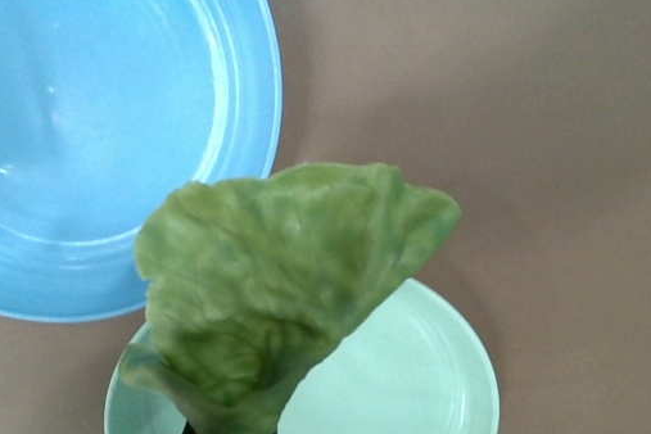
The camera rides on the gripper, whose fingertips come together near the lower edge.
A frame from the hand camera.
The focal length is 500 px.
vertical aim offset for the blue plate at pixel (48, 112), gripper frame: Up 110 millimetres
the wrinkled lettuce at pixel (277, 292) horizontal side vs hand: Right
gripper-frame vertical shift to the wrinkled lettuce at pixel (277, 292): Up 52 millimetres
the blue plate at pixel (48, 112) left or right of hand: Left
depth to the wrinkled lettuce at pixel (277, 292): 121 millimetres
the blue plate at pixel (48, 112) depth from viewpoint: 217 millimetres
